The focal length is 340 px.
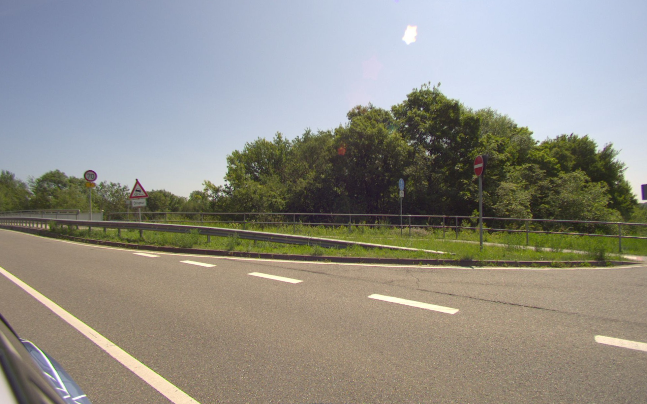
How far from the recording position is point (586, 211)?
26.6 m

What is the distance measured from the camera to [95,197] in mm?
64518

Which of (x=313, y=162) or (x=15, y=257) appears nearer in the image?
(x=15, y=257)

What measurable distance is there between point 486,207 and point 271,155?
2129 centimetres

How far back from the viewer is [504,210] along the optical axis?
74.6ft

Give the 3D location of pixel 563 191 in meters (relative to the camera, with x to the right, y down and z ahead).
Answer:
(20.49, -0.73, 28.09)

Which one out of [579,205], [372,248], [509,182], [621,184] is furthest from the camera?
[621,184]

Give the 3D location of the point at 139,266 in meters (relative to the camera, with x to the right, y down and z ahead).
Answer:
(-4.53, 1.60, 8.49)

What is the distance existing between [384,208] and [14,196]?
79.0 metres

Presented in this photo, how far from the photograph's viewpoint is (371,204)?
1048 inches

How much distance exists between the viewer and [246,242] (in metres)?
11.8

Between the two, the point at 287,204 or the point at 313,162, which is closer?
the point at 287,204

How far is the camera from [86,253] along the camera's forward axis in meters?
11.7

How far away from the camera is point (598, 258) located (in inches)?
369

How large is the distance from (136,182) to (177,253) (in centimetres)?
446

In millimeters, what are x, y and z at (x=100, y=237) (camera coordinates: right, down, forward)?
(-9831, 1618, 15202)

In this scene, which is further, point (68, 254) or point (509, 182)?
point (509, 182)

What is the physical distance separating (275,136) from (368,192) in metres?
14.5

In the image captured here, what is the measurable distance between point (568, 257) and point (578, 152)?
34840 mm

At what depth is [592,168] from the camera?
34.2 m

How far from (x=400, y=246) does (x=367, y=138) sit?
650 inches

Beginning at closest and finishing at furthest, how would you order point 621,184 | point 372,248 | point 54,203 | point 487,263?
point 487,263 → point 372,248 → point 621,184 → point 54,203

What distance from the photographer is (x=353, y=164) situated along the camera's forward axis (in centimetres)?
2700
